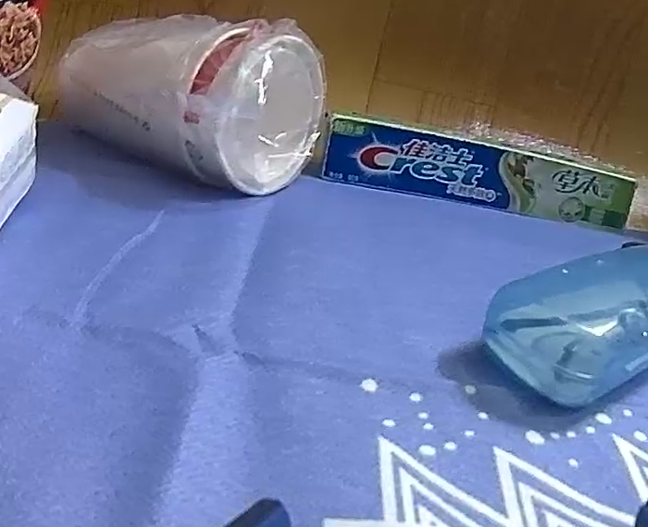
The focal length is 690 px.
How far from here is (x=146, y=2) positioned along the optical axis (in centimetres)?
46.7

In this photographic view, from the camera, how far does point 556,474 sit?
0.640 feet

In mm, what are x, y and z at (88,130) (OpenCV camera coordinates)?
(-143, -81, 393)

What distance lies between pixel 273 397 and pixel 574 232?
10.38 inches

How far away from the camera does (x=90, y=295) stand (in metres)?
0.246

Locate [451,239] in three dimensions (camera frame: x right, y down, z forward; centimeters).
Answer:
(6.6, -1.3, 35.5)

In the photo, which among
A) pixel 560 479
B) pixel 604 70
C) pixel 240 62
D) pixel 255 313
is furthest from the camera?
pixel 604 70

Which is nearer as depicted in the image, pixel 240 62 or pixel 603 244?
pixel 240 62

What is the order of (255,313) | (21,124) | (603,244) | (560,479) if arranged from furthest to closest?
1. (603,244)
2. (21,124)
3. (255,313)
4. (560,479)

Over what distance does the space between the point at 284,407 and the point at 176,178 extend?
0.633ft

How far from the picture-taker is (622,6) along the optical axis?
439 mm

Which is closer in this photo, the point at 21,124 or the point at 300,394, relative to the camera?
the point at 300,394

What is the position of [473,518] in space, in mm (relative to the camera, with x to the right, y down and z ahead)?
(39, 69, 175)

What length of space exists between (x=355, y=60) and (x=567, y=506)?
1.206 feet

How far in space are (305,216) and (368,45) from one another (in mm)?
182

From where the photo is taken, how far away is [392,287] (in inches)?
11.44

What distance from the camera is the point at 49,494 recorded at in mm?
159

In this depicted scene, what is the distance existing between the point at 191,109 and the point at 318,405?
0.594ft

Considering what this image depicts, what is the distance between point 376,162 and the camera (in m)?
0.412

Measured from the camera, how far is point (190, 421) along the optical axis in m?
0.193

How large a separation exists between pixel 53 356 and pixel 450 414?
0.130 metres

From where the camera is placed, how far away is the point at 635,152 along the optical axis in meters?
0.485
